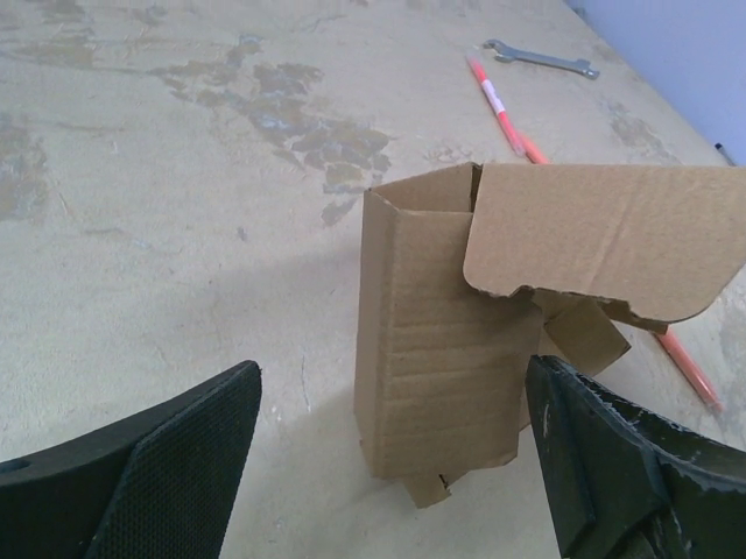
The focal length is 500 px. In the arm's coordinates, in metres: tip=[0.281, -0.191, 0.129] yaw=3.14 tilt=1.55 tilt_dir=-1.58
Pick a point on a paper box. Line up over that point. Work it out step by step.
Paper box: at (516, 250)
Spot straight below the gripper: (395, 373)
Error right in the picture ≈ 0.018 m
Error up in the picture ≈ 0.014 m
Picture right, in the arm's axes = (cos(yaw), sin(yaw)) = (cos(3.14), sin(3.14)) = (-1.000, 0.002)
Picture up, in the arm's axes = (-sin(yaw), cos(yaw)) = (-0.002, -1.000)
Move = error right × picture right + error up × picture up = 0.018 × (-1.000, 0.002) + 0.014 × (-0.002, -1.000) = (-0.018, -0.014) m
Goal = tip + move = (0.281, -0.191) + (-0.018, -0.014) = (0.263, -0.205) m
Distance to move = √((-0.018)² + (-0.014)²) = 0.023 m
Already lined up (within 0.02 m)? 0.023 ≥ 0.02, so no
